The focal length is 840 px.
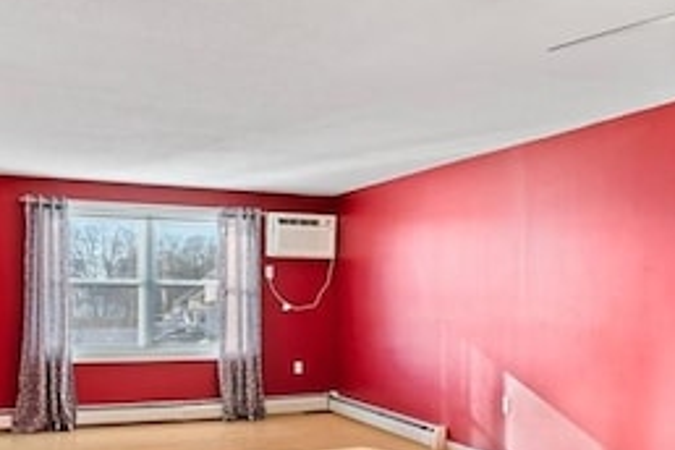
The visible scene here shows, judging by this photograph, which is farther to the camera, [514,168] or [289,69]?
[514,168]

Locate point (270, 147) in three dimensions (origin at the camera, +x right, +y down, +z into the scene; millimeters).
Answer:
(-416, -497, 5802)

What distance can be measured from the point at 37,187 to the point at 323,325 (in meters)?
2.83

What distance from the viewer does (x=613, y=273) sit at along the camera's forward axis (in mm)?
4615

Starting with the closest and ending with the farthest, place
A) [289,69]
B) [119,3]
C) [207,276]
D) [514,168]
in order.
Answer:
1. [119,3]
2. [289,69]
3. [514,168]
4. [207,276]

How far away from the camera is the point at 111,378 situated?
25.4 feet

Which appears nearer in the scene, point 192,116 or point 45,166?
point 192,116

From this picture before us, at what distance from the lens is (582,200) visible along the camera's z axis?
4903 millimetres

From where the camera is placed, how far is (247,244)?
26.6ft

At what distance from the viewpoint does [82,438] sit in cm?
697

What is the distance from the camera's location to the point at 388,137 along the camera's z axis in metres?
5.34

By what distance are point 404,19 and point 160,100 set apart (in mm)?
1839

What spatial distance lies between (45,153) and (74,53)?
109 inches

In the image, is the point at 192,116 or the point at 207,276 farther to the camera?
the point at 207,276

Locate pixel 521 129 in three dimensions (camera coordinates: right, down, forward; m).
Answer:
(1.12, -0.57, 5.04)

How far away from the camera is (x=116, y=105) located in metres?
4.73

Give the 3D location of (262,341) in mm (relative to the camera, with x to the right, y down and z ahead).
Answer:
(-684, 1123, 8145)

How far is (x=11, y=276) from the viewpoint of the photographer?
24.8 feet

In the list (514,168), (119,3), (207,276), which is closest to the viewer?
(119,3)

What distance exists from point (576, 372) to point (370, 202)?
3.37m

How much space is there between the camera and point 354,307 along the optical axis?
8.15 meters

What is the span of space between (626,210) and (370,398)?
3.78m

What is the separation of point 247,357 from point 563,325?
12.1 ft
